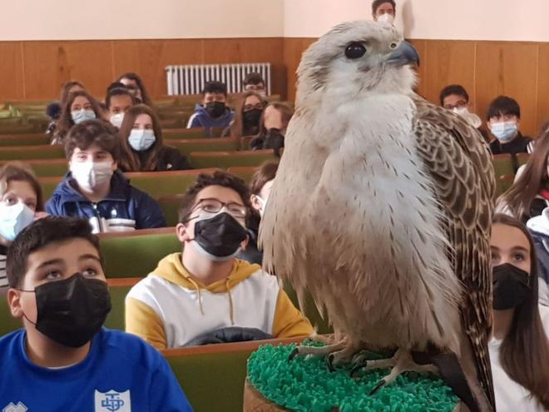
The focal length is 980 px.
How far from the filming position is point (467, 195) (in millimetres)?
1443

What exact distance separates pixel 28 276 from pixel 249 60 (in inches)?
465

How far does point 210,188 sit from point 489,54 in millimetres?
6476

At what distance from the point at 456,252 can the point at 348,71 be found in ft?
1.03

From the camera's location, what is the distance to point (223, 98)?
30.8 ft

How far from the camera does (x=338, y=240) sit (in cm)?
133

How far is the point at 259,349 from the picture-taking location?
1609 millimetres

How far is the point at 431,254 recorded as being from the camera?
1.37 m

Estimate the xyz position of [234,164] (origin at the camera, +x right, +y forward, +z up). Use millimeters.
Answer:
(-248, 6137, 261)

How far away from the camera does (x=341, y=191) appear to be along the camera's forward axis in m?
1.32

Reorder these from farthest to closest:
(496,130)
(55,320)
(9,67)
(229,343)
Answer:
1. (9,67)
2. (496,130)
3. (229,343)
4. (55,320)

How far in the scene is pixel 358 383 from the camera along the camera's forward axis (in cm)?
147

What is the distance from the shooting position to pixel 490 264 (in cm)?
155

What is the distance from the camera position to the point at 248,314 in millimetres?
3216

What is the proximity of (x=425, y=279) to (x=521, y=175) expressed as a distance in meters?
3.35

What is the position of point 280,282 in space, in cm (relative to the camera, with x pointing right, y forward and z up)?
(1, 157, -12)

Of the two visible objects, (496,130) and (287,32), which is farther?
(287,32)

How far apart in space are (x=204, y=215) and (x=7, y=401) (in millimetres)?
1113

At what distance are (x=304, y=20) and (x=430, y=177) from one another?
12100 millimetres

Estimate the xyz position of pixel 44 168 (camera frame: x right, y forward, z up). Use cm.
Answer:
(-135, 578, 22)

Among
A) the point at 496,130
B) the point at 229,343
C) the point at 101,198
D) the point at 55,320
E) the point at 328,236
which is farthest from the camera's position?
the point at 496,130

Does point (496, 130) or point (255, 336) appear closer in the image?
point (255, 336)

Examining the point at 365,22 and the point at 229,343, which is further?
the point at 229,343
